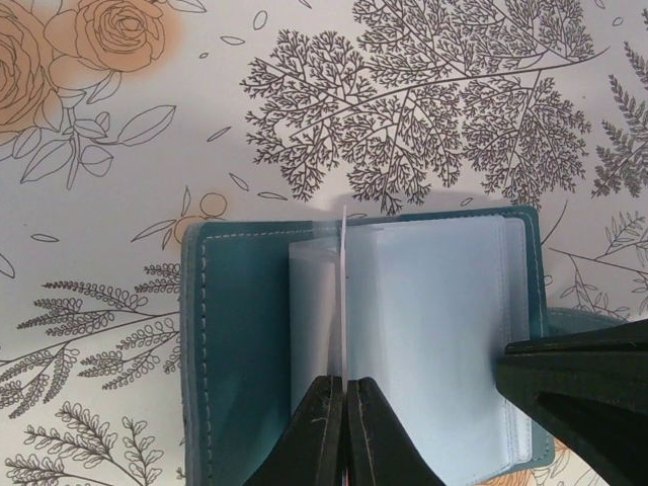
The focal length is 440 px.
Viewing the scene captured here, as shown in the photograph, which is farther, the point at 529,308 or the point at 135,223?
the point at 529,308

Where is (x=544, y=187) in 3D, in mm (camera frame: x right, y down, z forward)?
(91, -23, 177)

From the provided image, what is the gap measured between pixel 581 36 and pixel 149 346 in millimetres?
210

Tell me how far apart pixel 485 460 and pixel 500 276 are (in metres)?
0.07

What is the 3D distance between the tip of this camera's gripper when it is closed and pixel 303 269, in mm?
50

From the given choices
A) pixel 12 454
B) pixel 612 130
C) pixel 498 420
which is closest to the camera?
pixel 12 454

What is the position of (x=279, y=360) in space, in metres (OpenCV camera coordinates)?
(-0.014, 0.037, 0.140)

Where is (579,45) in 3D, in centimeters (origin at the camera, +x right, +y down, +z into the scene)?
(11.0, -8.5, 18.3)

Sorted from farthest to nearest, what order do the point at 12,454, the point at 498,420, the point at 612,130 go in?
the point at 612,130 > the point at 498,420 > the point at 12,454

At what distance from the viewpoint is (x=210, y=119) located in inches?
5.72

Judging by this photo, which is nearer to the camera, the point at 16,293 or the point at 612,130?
the point at 16,293

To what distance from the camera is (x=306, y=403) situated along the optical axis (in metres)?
0.08

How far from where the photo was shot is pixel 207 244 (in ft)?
0.44

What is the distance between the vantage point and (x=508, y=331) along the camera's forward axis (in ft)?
0.53

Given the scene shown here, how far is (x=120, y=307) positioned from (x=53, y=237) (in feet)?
0.09

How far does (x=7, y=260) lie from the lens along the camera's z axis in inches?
5.14

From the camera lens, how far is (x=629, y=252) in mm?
188

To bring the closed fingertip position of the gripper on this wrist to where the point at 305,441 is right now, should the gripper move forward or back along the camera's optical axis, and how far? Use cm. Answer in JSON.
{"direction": "back", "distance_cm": 3.0}

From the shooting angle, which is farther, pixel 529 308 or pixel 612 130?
pixel 612 130

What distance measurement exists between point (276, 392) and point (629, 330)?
4.39 inches

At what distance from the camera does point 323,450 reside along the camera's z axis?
0.06 meters

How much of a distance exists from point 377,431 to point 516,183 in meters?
0.14

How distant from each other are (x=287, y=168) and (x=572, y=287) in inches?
5.04

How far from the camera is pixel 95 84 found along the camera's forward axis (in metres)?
0.14

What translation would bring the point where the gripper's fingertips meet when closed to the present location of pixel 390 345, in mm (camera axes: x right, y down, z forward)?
(17, 0, 49)

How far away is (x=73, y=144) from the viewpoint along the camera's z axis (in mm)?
135

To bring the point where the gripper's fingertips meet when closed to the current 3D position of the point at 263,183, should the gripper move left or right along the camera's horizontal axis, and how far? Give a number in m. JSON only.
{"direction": "left", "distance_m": 0.025}
